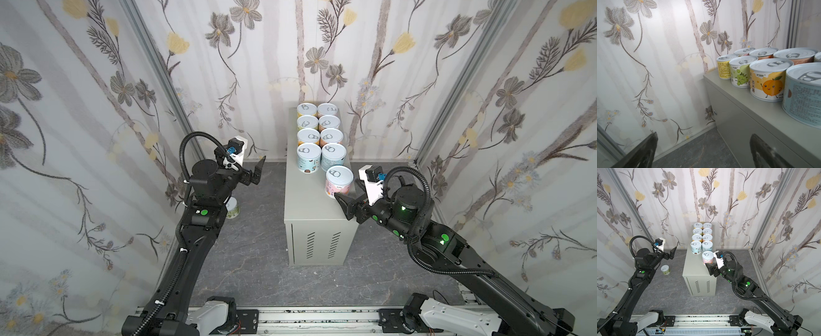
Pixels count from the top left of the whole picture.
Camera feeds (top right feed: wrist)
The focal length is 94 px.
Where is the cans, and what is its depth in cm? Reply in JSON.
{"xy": [768, 81], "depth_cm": 17.6}
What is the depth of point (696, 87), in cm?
53.3
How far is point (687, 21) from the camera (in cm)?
42.5
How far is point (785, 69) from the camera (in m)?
0.162
